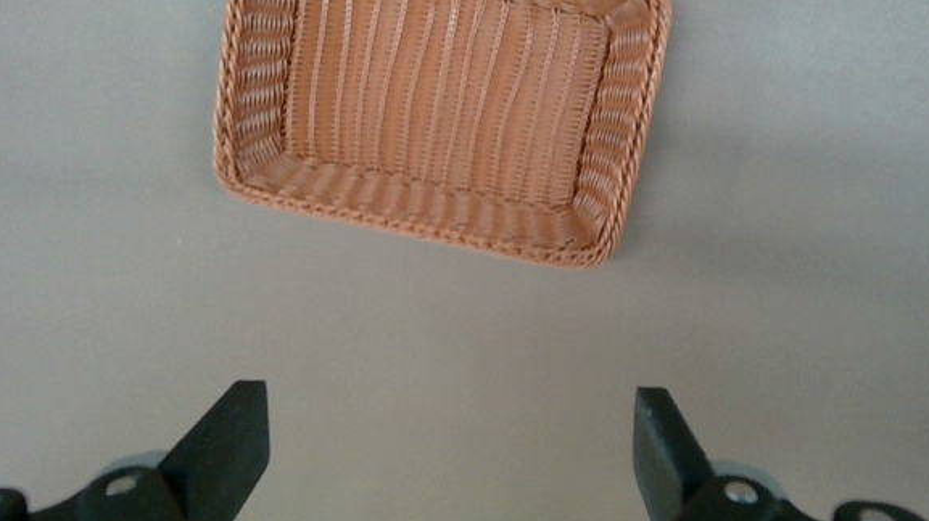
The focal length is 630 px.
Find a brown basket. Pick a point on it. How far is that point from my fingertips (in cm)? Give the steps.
Where the fingertips would meet: at (452, 421), depth ≈ 16.4 cm
Brown basket: at (438, 82), depth ≈ 55.7 cm
Forward = object depth − fingertip depth = 55.7 − 16.4 = 39.3 cm
Right of the fingertips ≈ -3.7 cm
Down from the fingertips ≈ -15.4 cm
Straight-line distance = √(forward² + right² + down²) = √(39.3² + (-3.7)² + (-15.4)²) = 42.4 cm
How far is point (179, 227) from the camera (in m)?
0.593
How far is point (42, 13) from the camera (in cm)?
55.6
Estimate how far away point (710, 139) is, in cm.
56.5
